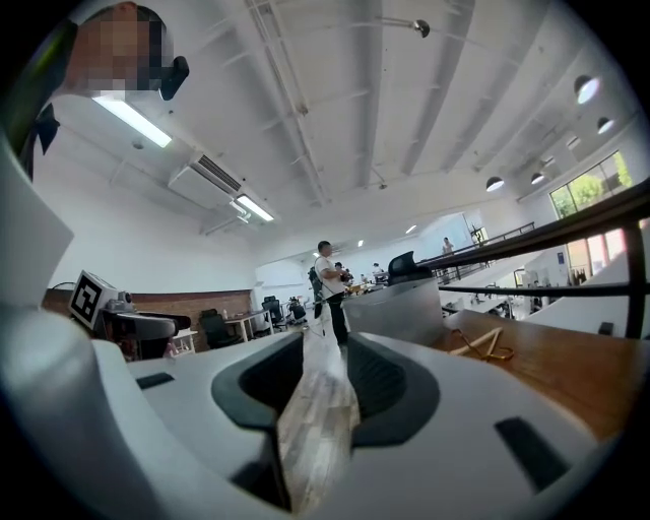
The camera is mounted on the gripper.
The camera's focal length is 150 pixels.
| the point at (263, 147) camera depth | 2.17 m |
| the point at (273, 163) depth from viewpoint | 2.56 m |
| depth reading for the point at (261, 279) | 4.88 m |
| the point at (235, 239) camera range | 4.07 m |
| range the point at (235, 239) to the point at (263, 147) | 2.80 m |
